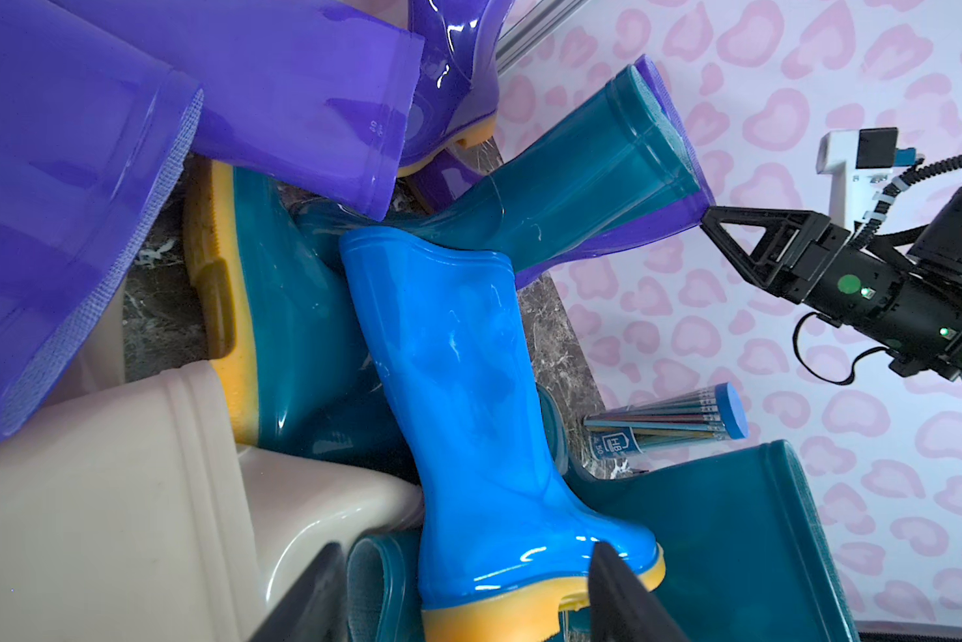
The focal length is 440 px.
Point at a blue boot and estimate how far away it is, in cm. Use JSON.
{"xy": [512, 535], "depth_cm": 25.0}
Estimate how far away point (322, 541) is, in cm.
21.9
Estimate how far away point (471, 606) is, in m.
0.226
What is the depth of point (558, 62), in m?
0.704
